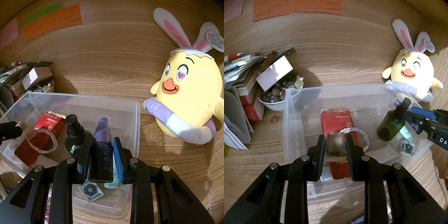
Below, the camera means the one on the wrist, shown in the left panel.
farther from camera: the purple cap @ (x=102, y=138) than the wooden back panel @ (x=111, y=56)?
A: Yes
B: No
B
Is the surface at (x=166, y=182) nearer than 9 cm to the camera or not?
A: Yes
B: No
A
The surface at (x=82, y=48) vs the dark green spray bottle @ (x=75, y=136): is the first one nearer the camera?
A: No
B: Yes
A
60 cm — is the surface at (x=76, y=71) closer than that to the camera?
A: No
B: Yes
B
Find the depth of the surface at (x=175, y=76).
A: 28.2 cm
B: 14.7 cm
B
